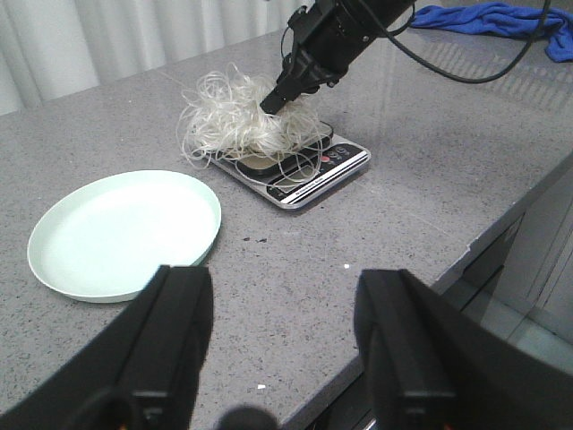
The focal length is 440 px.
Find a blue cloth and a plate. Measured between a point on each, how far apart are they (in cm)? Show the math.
Blue cloth: pixel (498, 18), depth ~ 91.3 cm
Plate: pixel (102, 241), depth ~ 44.4 cm
Offset across the image ~ 74.4 cm
Depth offset = 91.3 - 44.4 = 46.9 cm
Distance = sqrt(offset across the image**2 + depth offset**2) = sqrt(74.4**2 + 46.9**2) = 87.9 cm
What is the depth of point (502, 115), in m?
0.641
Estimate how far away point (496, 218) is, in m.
0.465
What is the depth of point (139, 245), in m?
0.438
